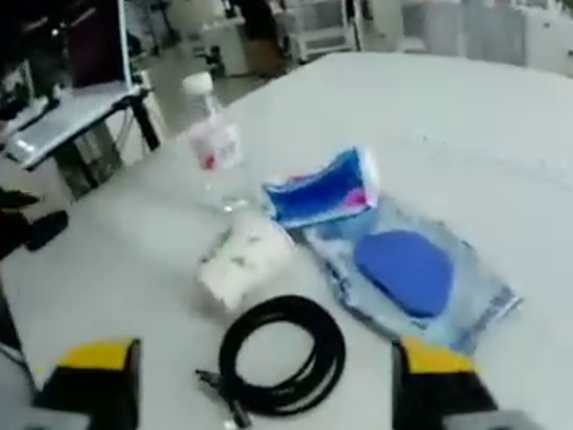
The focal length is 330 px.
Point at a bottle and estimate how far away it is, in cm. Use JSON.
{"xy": [216, 145], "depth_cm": 37.9}
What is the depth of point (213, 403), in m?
0.225
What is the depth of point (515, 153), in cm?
38.9
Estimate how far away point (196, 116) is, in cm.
37.5
